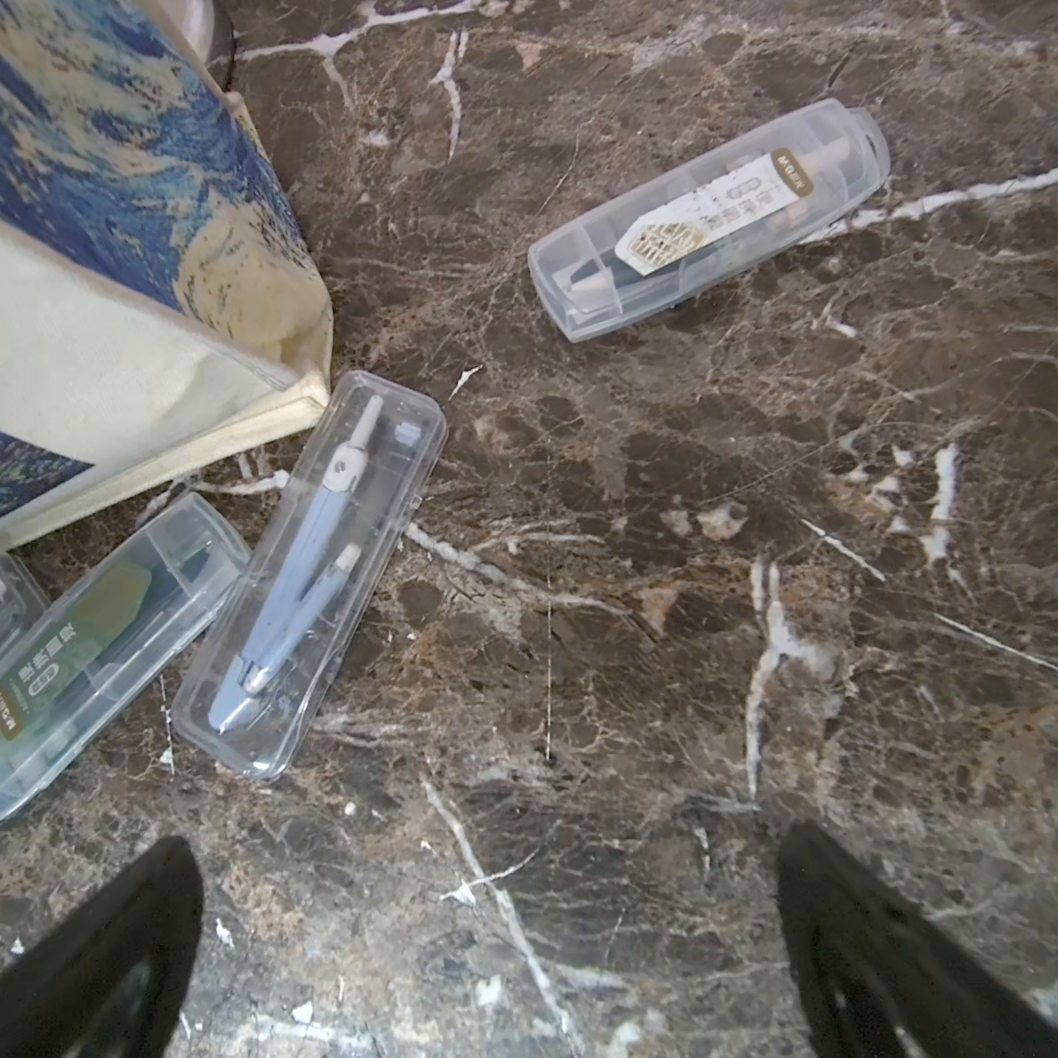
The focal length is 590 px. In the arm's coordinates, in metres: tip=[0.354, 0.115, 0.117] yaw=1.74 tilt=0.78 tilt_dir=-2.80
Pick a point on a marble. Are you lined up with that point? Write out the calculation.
Marble: at (879, 548)
Spot straight below the gripper: (541, 793)
Gap right in the picture: about 0.113 m
Gap up in the picture: about 0.074 m
Picture right, in the arm's axes = (cos(yaw), sin(yaw)) = (cos(1.74), sin(1.74)) = (-0.168, 0.986)
Picture up, in the arm's axes = (-sin(yaw), cos(yaw)) = (-0.986, -0.168)
Move = gap right * picture right + gap up * picture up = 0.113 * (-0.168, 0.986) + 0.074 * (-0.986, -0.168) = (-0.092, 0.099) m
Target = tip + move = (0.354, 0.115) + (-0.092, 0.099) = (0.262, 0.214) m
Distance to move = sqrt((-0.092)^2 + 0.099^2) = 0.135 m
Lined up (within 0.02 m)? 0.135 >= 0.02, so no
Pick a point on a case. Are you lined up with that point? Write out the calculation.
Case: at (262, 670)
Spot straight below the gripper: (541, 793)
Gap right in the picture: about -0.097 m
Gap up in the picture: about 0.036 m
Picture right, in the arm's axes = (cos(yaw), sin(yaw)) = (cos(1.74), sin(1.74)) = (-0.168, 0.986)
Picture up, in the arm's axes = (-sin(yaw), cos(yaw)) = (-0.986, -0.168)
Move = gap right * picture right + gap up * picture up = -0.097 * (-0.168, 0.986) + 0.036 * (-0.986, -0.168) = (-0.019, -0.102) m
Target = tip + move = (0.354, 0.115) + (-0.019, -0.102) = (0.335, 0.013) m
Distance to move = sqrt((-0.019)^2 + (-0.102)^2) = 0.104 m
Lined up (within 0.02 m)? 0.104 >= 0.02, so no
